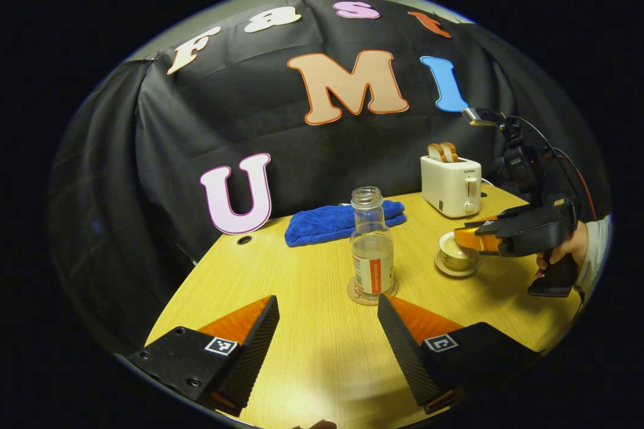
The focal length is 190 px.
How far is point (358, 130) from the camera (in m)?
0.55
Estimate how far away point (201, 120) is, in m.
0.51
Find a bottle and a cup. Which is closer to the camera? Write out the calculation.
Bottle: at (372, 248), depth ≈ 22.9 cm
Cup: at (455, 252), depth ≈ 26.4 cm
Depths: 22.9 < 26.4
Answer: bottle
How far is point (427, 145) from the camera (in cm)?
56.9
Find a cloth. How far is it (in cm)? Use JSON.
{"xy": [327, 221], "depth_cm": 52.2}
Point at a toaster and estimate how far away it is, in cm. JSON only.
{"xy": [452, 185], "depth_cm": 40.2}
